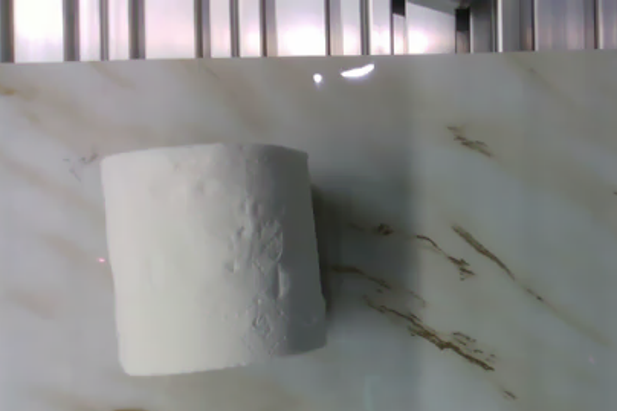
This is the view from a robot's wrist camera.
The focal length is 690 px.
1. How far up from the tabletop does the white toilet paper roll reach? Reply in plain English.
It's 10.2 cm tall.
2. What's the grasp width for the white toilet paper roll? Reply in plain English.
10.0 cm or so.
